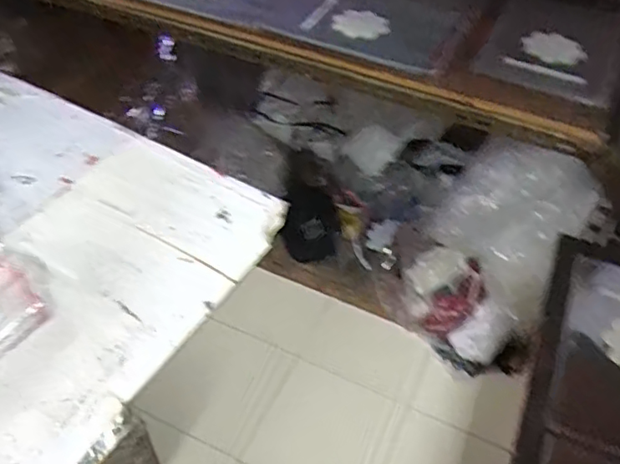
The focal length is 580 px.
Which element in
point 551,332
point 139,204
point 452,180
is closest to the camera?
point 139,204

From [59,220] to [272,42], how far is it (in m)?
0.76

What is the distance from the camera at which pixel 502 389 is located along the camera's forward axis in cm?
144.2

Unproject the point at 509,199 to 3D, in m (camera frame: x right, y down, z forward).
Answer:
(0.544, -0.090, 1.593)

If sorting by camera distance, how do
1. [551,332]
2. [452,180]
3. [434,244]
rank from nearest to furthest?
1. [551,332]
2. [434,244]
3. [452,180]

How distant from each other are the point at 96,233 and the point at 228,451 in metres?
0.83

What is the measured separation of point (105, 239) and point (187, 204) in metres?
0.11

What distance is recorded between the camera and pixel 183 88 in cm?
186.6

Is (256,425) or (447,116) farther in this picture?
(447,116)

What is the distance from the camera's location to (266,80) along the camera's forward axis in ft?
5.68

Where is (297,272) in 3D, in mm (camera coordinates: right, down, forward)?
(-38, 120, 1724)

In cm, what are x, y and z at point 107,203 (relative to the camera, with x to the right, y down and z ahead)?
(-25.4, -3.6, 72.9)

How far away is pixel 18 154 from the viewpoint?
0.80m

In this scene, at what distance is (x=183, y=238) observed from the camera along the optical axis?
2.264 feet

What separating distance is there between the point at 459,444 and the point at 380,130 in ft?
3.06

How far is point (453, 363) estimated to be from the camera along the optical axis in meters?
1.50

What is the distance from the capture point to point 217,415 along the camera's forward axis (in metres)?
1.39

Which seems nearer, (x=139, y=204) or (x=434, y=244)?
(x=139, y=204)

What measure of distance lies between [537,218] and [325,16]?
0.69m

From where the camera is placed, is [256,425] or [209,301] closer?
[209,301]

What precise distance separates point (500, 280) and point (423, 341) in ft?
0.82

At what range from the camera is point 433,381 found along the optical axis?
1492mm

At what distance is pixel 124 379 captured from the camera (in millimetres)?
558
